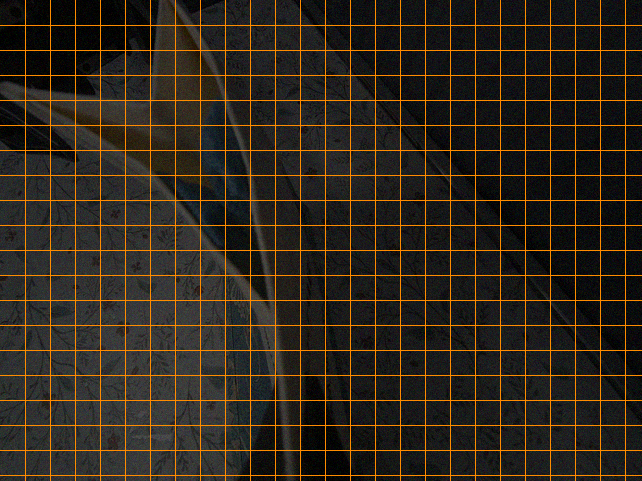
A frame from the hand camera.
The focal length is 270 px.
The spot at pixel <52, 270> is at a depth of 0.316 m.
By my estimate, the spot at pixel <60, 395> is 0.273 m from the camera.
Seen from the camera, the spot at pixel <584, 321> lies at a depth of 0.314 m.
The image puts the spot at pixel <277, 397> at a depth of 0.067 m.
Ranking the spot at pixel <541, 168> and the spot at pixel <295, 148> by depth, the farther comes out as the spot at pixel <295, 148>.
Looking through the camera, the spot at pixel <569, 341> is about 0.306 m away.
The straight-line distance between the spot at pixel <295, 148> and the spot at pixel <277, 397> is 0.356 m.
